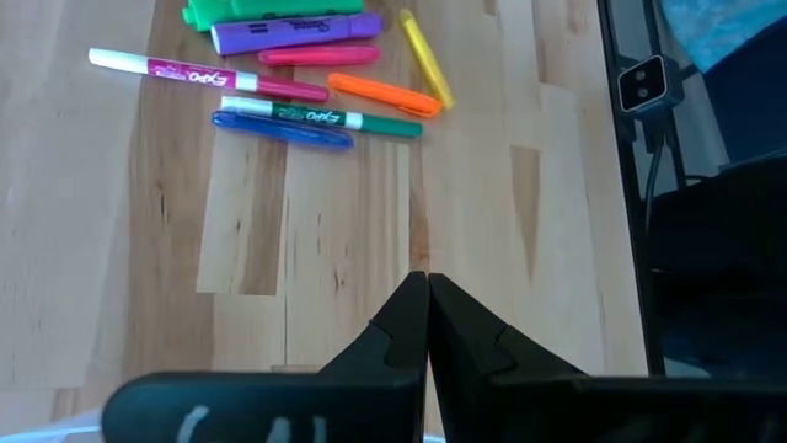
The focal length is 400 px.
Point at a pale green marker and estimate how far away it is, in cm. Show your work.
Position in the image: (317, 116)
Endpoints: (221, 101), (422, 131)
Size in the image = sqrt((422 - 221)^2 + (131 - 101)^2) = 203 px
True size ≈ 13.7 cm
Depth = focal length * true size / size in the image = 400 * 13.7 / 203 = 27.0 cm
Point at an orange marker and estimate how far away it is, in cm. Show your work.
Position in the image: (416, 103)
Endpoints: (330, 75), (439, 111)
Size in the image = sqrt((439 - 330)^2 + (111 - 75)^2) = 115 px
True size ≈ 8.5 cm
Depth = focal length * true size / size in the image = 400 * 8.5 / 115 = 29.6 cm
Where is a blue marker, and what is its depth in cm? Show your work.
Position in the image: (293, 133)
Endpoints: (213, 117), (354, 143)
Size in the image = sqrt((354 - 213)^2 + (143 - 117)^2) = 143 px
True size ≈ 8.8 cm
Depth = focal length * true size / size in the image = 400 * 8.8 / 143 = 24.6 cm
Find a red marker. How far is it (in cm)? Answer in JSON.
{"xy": [212, 75], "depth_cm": 24.5}
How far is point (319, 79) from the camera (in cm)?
28.1
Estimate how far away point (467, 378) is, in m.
0.068
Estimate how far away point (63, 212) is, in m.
0.206
